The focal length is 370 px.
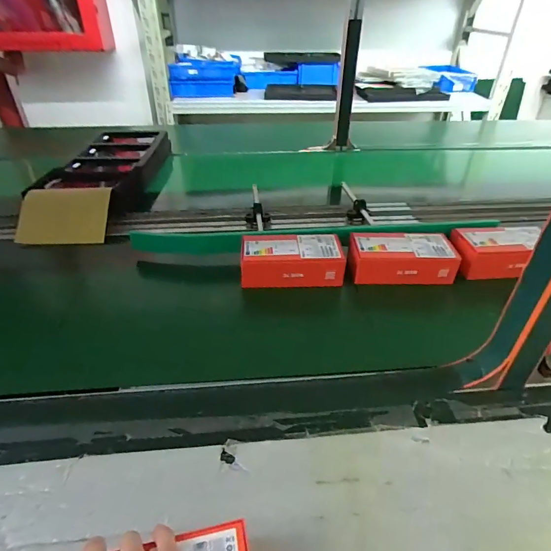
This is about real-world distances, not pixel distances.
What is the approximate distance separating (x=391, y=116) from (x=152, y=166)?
5.946 ft

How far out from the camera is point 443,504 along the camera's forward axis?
0.38 meters

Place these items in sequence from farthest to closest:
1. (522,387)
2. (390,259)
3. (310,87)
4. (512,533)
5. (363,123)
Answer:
(363,123)
(310,87)
(390,259)
(522,387)
(512,533)

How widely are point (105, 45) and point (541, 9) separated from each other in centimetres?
216.9

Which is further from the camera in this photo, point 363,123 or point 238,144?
point 363,123

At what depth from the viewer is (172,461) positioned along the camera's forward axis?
41.8 centimetres

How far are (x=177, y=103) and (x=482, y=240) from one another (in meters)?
1.67

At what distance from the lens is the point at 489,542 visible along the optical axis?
1.146 ft

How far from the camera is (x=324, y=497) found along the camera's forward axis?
384mm

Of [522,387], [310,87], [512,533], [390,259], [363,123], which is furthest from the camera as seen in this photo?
[363,123]

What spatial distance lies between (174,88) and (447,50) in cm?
176.0

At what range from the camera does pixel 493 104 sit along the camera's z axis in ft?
7.01

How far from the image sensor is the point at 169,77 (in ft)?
6.03

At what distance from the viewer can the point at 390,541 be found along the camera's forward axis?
355 mm

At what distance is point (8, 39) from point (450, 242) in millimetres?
1735

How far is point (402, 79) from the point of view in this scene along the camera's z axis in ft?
6.55

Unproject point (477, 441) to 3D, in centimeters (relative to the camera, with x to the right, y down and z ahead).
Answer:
(22.9, 18.9, 42.4)

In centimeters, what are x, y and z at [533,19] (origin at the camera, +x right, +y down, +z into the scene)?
(133.6, -132.4, 193.6)

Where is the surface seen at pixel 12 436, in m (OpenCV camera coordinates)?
(-0.320, 0.196, 0.455)

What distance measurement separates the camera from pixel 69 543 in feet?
1.19

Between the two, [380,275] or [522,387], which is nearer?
[522,387]

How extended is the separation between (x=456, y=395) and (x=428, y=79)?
209.2 centimetres

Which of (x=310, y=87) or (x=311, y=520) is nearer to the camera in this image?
(x=311, y=520)
